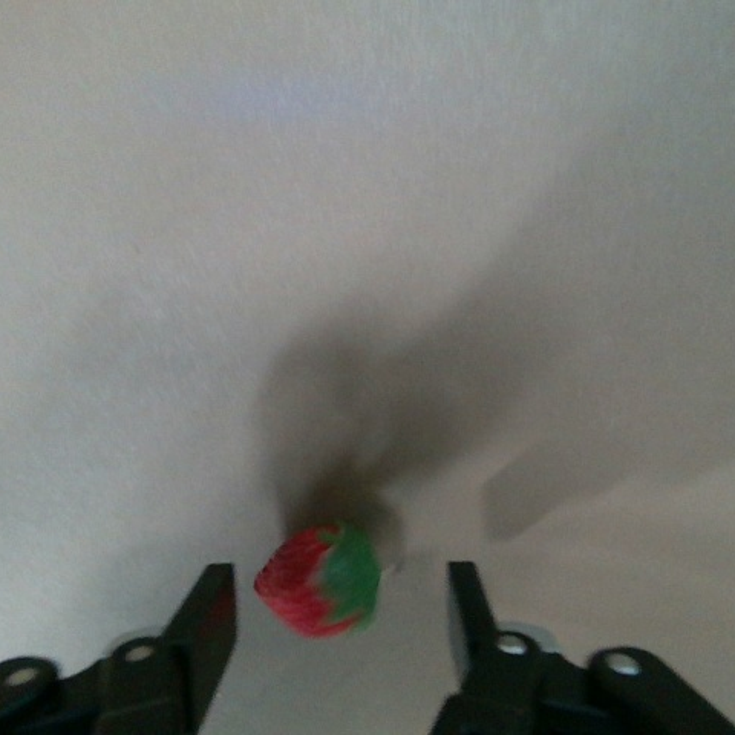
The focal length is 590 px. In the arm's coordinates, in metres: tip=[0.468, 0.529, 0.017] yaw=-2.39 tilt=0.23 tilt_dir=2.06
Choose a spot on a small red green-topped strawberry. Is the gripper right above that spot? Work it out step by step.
Small red green-topped strawberry: pixel (319, 579)
Going straight down, the gripper lands at: (341, 585)
Offset right in the image ~ -0.004 m
Offset up in the image ~ 0.012 m
Image right, in the arm's axes = (cos(yaw), sin(yaw)) = (cos(-2.39), sin(-2.39)) = (-0.731, -0.683)
Image up, in the arm's axes = (-sin(yaw), cos(yaw)) = (0.683, -0.731)
Move = offset right * image right + offset up * image up = -0.004 * (-0.731, -0.683) + 0.012 * (0.683, -0.731) = (0.011, -0.006) m
Target = tip + move = (0.468, 0.529) + (0.011, -0.006) = (0.479, 0.523) m
Distance to move = sqrt(0.011**2 + (-0.006)**2) = 0.013 m
Lined up (within 0.02 m)? 0.013 < 0.02, so yes
